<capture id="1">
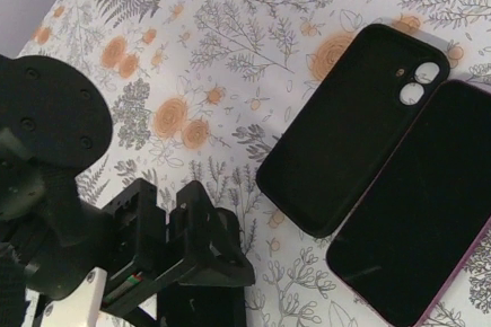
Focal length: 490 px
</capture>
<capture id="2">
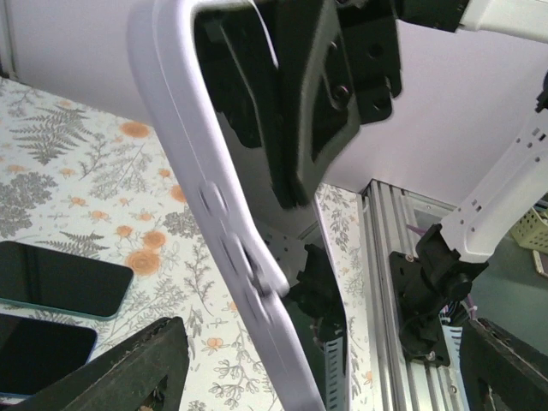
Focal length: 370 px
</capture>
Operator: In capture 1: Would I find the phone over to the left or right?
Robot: right
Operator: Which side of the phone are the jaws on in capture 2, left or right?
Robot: right
